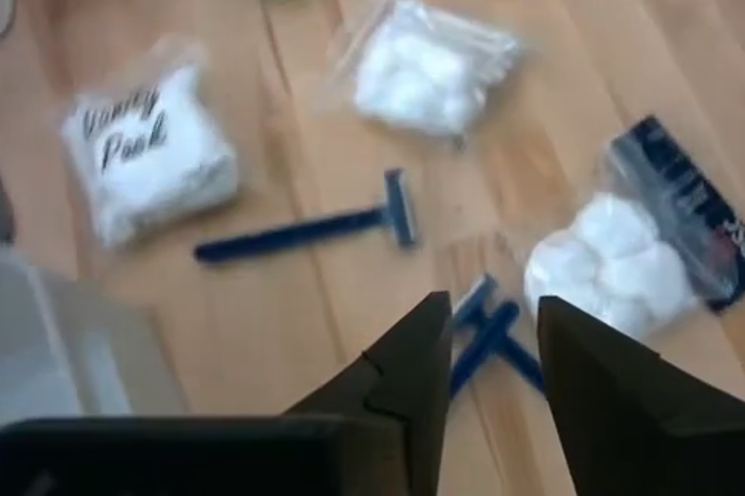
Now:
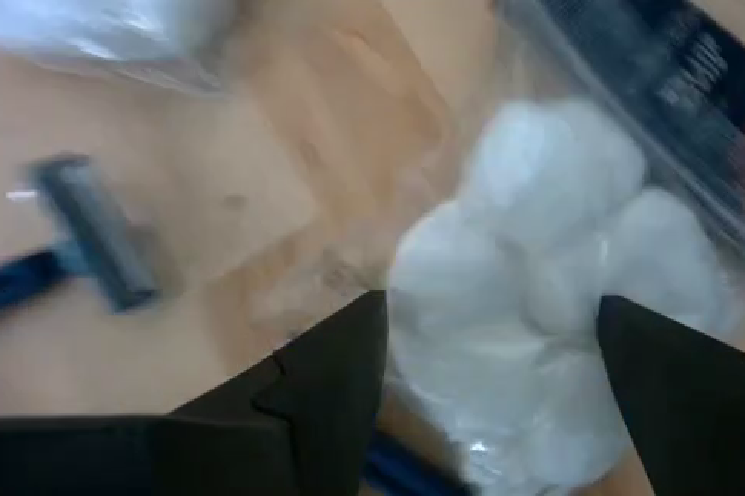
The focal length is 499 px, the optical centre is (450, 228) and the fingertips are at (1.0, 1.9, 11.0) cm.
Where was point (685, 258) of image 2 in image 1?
[673, 276]
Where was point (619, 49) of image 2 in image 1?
[659, 180]
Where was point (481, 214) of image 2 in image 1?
[579, 238]
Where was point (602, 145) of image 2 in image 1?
[643, 220]
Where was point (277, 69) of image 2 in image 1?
[490, 153]
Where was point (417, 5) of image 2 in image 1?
[564, 138]
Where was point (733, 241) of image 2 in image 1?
[699, 280]
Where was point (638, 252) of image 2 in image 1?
[651, 268]
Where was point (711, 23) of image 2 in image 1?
[705, 180]
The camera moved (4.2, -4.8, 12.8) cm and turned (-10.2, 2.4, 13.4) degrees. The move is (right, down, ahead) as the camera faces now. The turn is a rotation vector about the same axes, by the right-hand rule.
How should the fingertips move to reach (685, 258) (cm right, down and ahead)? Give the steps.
In image 1: (673, 276)
Lens distortion: small
Without the rotation = (673, 276) rotated by (10.2, -2.4, -13.4) degrees = (645, 138)
Parallax in y = 138 − 258 = -120 px
Pixels from centre = 138 − 228 = -90 px
Depth = (focal length × move down − pixels from centre × move ahead) / parallax = (499 × (-4.8) − (-90) × 12.8) / (-120) = (-2395.2 − (-1152)) / (-120) = -1243.2 / (-120) = 10.4 cm
Right of the camera = (x − centre x) × depth / focal length = (685 − 450) × 10.4 / 499 = 4.9 cm
Down from the camera = (y − centre y) × depth / focal length = (258 − 228) × 10.4 / 499 = 0.6 cm
Offset = (right, down, depth) − fingertips = (4.9, 0.6, 10.4) − (1.0, 1.9, 11.0) = (3.9, -1.3, -0.6) cm
If I closed now, would that point be between the fingertips? maybe
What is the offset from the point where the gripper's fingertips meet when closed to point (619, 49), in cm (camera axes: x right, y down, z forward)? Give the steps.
In image 1: (659, 180)
Lens distortion: small
Without the rotation = (659, 180) rotated by (10.2, -2.4, -13.4) degrees = (616, 43)
Parallax in y = 43 − 49 = -6 px, too small to triangulate
Depth ≈ 11.3 cm
Right of the camera = (x − centre x) × depth / focal length = (619 − 450) × 11.3 / 499 = 3.8 cm
Down from the camera = (y − centre y) × depth / focal length = (49 − 228) × 11.3 / 499 = -4.1 cm
Offset = (right, down, depth) − fingertips = (3.8, -4.1, 11.3) − (1.0, 1.9, 11.0) = (2.8, -6.0, 0.3) cm
If I closed now, would that point be between the fingertips? no
